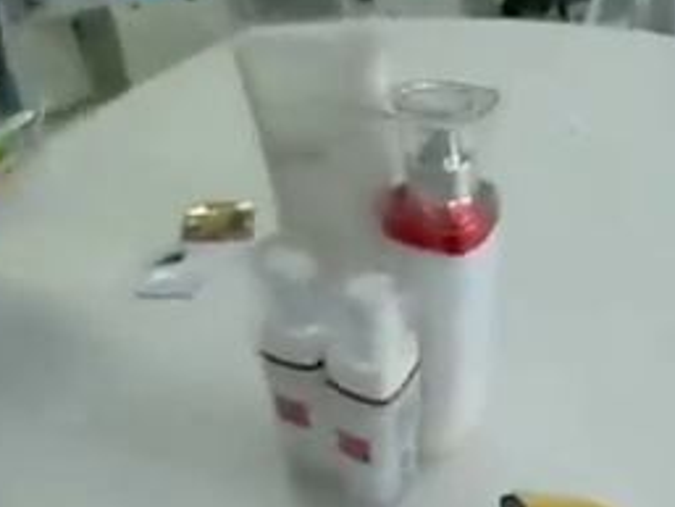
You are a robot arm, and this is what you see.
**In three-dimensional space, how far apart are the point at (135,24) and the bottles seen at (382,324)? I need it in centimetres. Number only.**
300.9

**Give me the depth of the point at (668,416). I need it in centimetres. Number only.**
25.6

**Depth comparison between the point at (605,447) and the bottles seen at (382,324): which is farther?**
point at (605,447)

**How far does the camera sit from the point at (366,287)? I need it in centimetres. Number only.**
18.0

